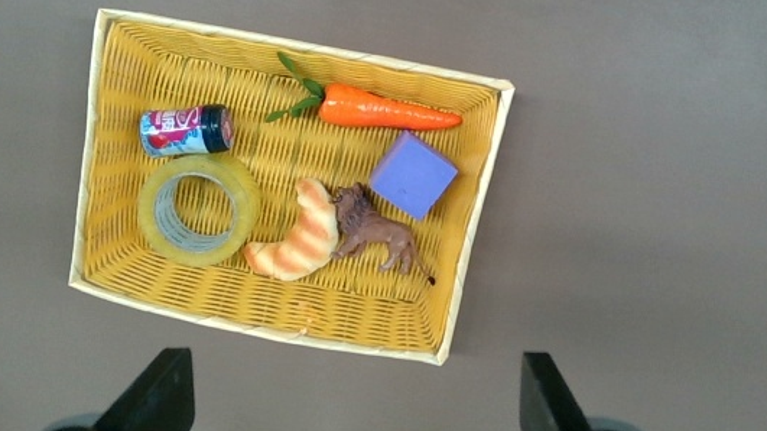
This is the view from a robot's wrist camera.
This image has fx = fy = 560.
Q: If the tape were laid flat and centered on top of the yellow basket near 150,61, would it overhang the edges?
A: No
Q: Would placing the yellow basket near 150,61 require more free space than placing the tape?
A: Yes
